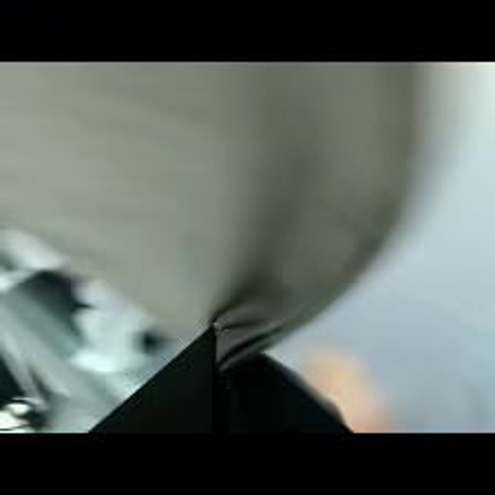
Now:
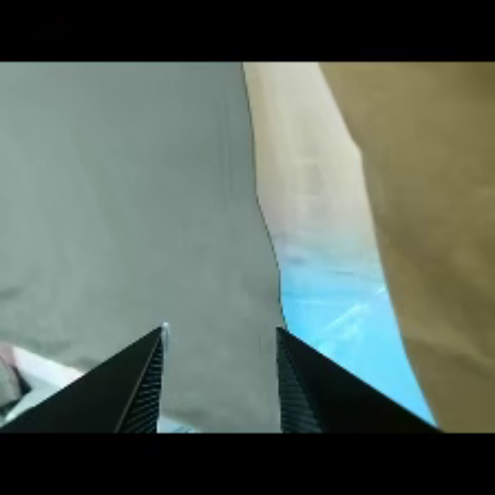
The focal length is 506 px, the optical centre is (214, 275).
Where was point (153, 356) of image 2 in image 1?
on the gripper
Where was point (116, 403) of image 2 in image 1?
on the gripper
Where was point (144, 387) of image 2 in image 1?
on the gripper
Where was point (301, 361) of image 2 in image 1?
on the gripper
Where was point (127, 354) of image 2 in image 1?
on the gripper
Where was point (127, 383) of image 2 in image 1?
on the gripper
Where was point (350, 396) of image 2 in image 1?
on the gripper
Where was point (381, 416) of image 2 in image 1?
on the gripper
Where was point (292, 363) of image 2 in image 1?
on the gripper
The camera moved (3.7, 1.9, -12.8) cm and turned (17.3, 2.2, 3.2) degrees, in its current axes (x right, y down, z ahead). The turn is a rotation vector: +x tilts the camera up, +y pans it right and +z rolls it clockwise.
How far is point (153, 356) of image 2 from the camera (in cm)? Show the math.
Same point in image 1: it moves with the camera, so can't triangulate
Depth by eye ~ 14.2 cm
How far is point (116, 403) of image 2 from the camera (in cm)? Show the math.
Same point in image 1: it moves with the camera, so can't triangulate
Depth by eye ~ 11.1 cm
